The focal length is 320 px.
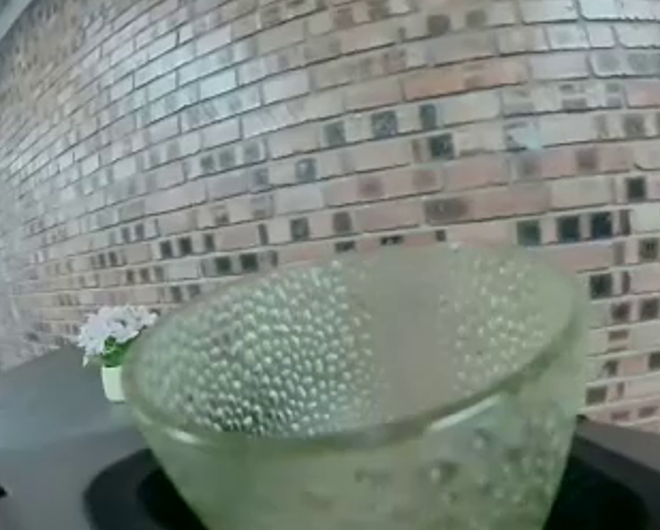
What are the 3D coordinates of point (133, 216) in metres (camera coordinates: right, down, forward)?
(-0.571, -0.134, 0.877)

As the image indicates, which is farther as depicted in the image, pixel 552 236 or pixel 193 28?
pixel 193 28

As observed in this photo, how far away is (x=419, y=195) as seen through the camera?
0.59 m

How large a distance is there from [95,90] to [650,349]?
1663 mm

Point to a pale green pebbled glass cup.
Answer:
(368,441)

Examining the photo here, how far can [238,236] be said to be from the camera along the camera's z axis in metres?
0.75

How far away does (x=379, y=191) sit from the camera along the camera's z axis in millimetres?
615

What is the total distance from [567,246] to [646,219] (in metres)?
0.17

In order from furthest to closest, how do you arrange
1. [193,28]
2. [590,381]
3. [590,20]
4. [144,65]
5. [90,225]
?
[90,225] > [144,65] > [193,28] > [590,381] > [590,20]

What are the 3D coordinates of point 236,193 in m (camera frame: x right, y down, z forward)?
(-0.219, -0.163, 0.733)

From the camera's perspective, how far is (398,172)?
59.5cm

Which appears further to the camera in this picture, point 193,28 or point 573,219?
point 193,28

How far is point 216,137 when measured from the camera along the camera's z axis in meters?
0.73

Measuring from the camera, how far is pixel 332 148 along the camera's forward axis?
63.3cm

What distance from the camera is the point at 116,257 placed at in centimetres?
94.0

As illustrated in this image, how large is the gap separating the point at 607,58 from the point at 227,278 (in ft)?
3.13

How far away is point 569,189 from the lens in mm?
484

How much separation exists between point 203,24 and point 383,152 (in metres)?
0.59
